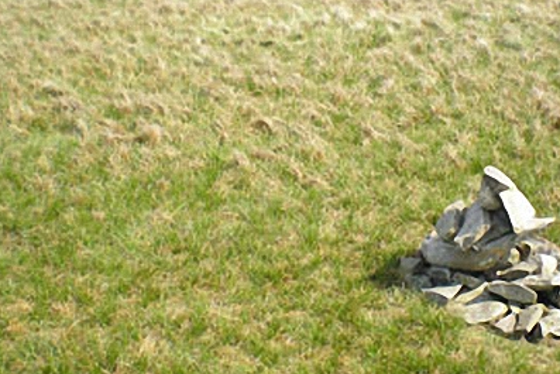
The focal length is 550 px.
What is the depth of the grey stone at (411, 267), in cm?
621.5
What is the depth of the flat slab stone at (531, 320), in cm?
534.4
